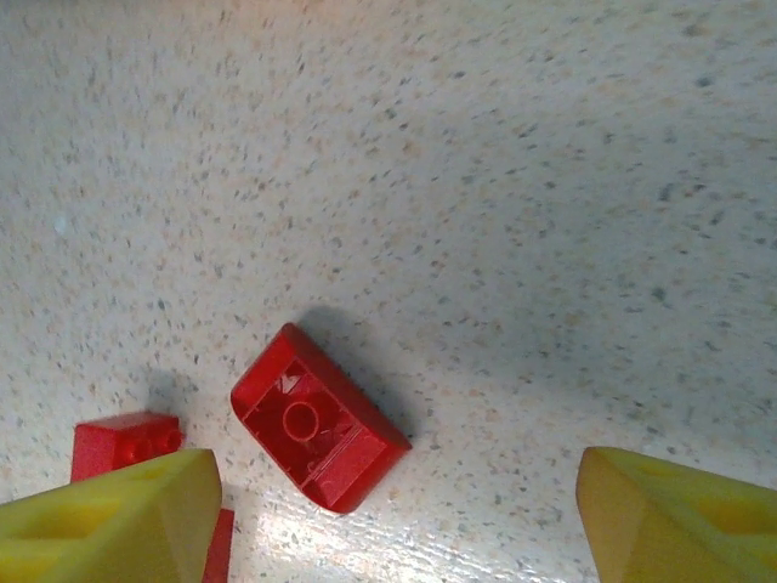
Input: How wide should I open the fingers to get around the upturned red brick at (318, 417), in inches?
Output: 1.4
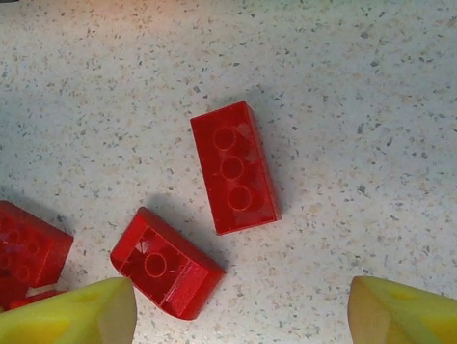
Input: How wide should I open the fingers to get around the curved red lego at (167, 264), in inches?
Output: 1.4
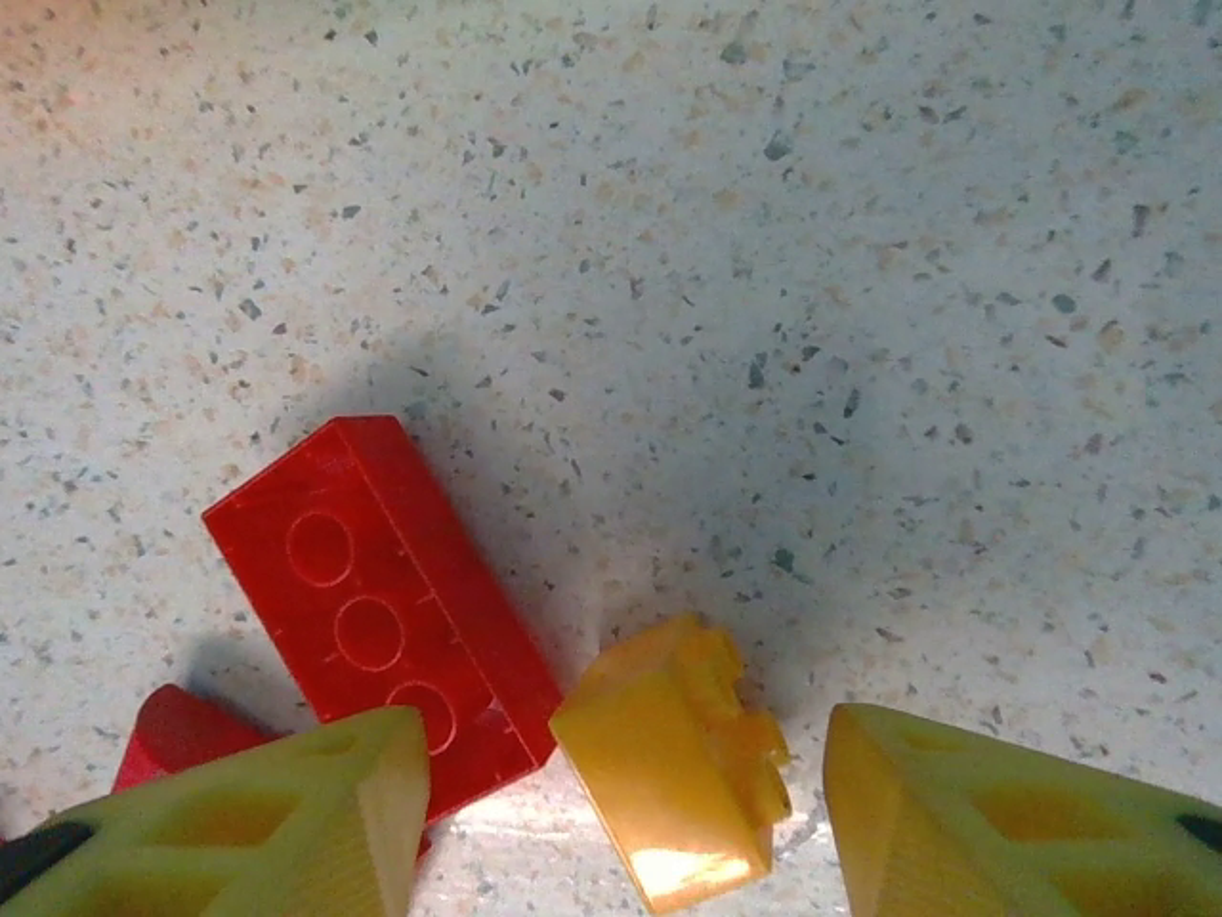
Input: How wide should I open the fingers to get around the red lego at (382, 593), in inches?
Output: 1.4
